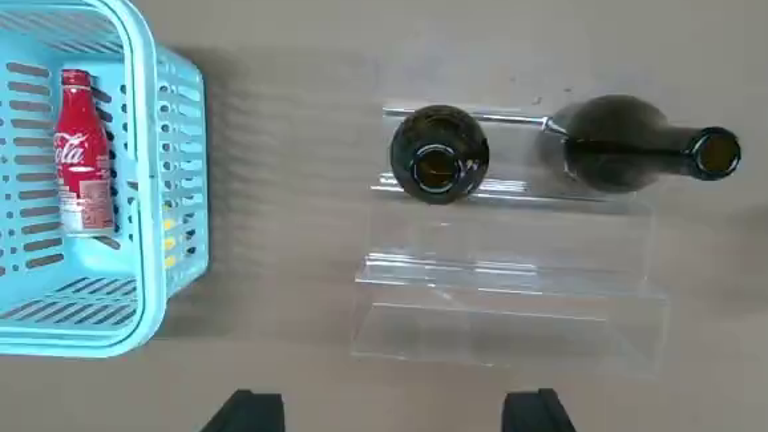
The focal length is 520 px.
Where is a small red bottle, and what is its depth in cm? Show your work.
Pixel: (81, 161)
Opposite edges: (73, 70), (91, 235)
Size in pixels = sqrt((91 - 73)^2 + (235 - 70)^2) = 166 px
True size: about 18.2 cm
Distance from the camera = focal length * true size / size in pixels = 520 * 18.2 / 166 = 57.0 cm
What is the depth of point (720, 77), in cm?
56.8
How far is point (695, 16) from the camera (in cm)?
55.9
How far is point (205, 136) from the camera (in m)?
0.60
